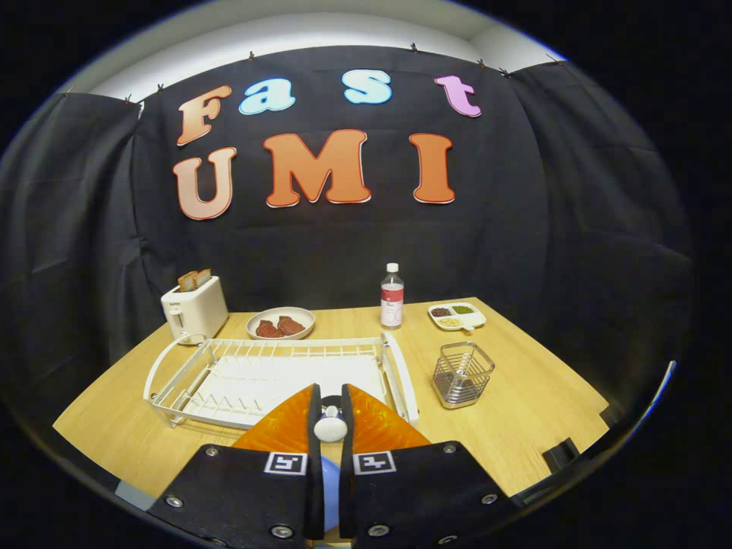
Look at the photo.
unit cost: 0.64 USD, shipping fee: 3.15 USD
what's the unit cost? The unit cost is 0.64 USD.
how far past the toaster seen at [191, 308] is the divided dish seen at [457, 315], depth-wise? approximately 0.205 metres
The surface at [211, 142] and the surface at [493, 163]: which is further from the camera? the surface at [493, 163]
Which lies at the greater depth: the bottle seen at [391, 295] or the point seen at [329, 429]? the bottle
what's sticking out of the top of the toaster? slices of bread
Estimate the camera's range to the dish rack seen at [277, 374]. approximately 0.437 metres
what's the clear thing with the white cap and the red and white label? It's a plastic bottle.
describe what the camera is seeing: A gripper with orange fingers faces a wooden table holding a toaster, a plate of food, a white dish rack, a bottle, a divided dish and a wire basket, with colorful letters on a black curtain behind.
